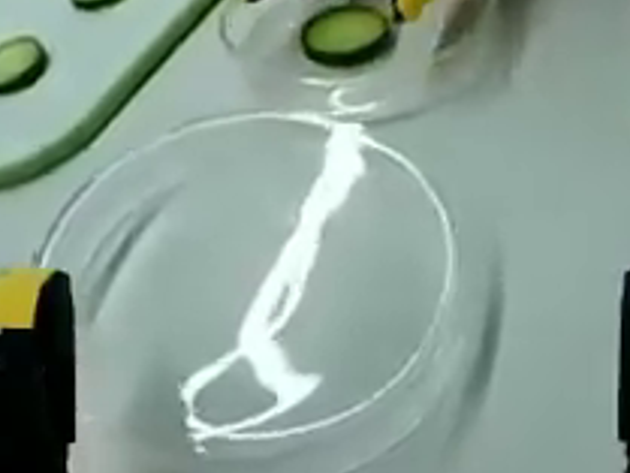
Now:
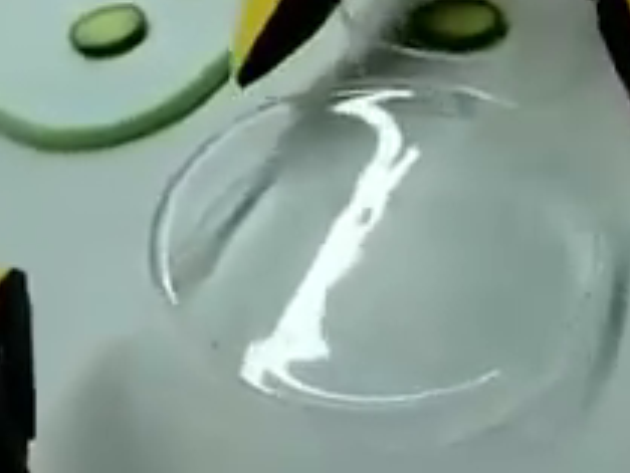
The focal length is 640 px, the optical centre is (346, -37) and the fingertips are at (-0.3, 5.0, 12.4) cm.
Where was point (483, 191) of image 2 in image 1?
[359, 215]
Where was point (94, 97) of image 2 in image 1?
out of view
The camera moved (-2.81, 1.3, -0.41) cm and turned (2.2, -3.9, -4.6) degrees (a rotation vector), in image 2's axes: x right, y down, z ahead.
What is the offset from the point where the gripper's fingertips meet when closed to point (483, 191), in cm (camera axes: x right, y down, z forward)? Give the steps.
Match in image 1: (359, 215)
Lens distortion: too large to triangulate
Depth: about 16.0 cm
Right of the camera: about 3.7 cm
Down from the camera: about 6.1 cm
Offset = (right, down, depth) - fingertips = (3.7, 6.1, 16.0) - (-0.3, 5.0, 12.4) = (4.0, 1.1, 3.6) cm
Between the fingers? no
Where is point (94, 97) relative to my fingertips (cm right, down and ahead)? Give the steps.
Match in image 1: out of view, so can't triangulate
Depth: about 20.6 cm
Right of the camera: about -8.7 cm
Down from the camera: about 4.7 cm
Offset = (right, down, depth) - fingertips = (-8.7, 4.7, 20.6) - (-0.3, 5.0, 12.4) = (-8.4, -0.3, 8.2) cm
Between the fingers? no
